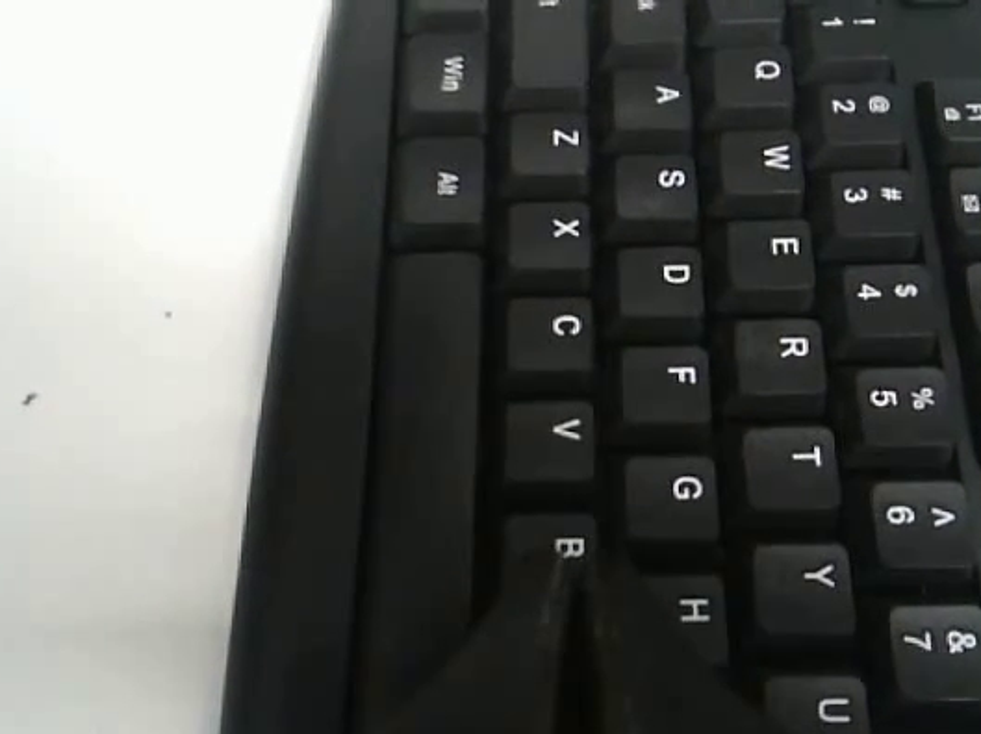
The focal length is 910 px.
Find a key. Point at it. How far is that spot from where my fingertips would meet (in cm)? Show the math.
Where the fingertips would meet: pixel (574, 663), depth ≈ 12.0 cm
Key: pixel (442, 97), depth ≈ 17.1 cm
Forward = object depth − fingertip depth = 17.1 − 12.0 = 5.1 cm
Right of the fingertips ≈ -2.4 cm
Down from the fingertips ≈ -9.1 cm
Distance = √(forward² + right² + down²) = √(5.1² + (-2.4)² + (-9.1)²) = 10.7 cm
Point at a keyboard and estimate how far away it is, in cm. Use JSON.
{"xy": [709, 291], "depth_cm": 15.8}
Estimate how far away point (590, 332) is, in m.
0.153
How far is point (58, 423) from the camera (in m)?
0.168
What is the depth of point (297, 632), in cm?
14.0
